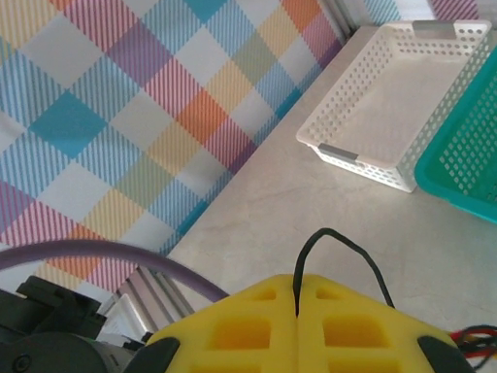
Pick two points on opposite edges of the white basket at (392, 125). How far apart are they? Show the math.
Physical span ≈ 29.5 cm
Opposite edges: (349, 171), (433, 21)
Span in pixels = √((433 - 349)² + (171 - 21)²) = 172 px
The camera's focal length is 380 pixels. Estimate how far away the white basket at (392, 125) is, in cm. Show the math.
Depth = focal length · physical span / span in pixels = 380 · 29.5 / 172 = 65.2 cm
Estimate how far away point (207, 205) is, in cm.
86.2
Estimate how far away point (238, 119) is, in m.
0.854
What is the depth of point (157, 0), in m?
0.685
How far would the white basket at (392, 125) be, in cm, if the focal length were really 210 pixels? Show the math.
Depth = focal length · physical span / span in pixels = 210 · 29.5 / 172 = 36.0 cm
